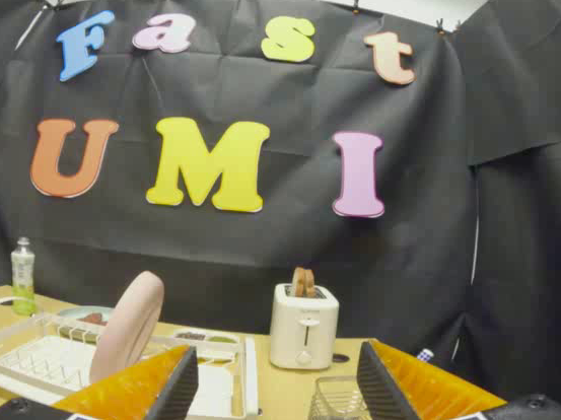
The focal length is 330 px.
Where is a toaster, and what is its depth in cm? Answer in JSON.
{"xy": [304, 316], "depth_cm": 57.8}
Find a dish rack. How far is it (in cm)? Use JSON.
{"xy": [29, 358], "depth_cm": 39.2}
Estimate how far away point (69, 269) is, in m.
0.862
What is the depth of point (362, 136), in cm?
100.3
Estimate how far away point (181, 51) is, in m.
0.952
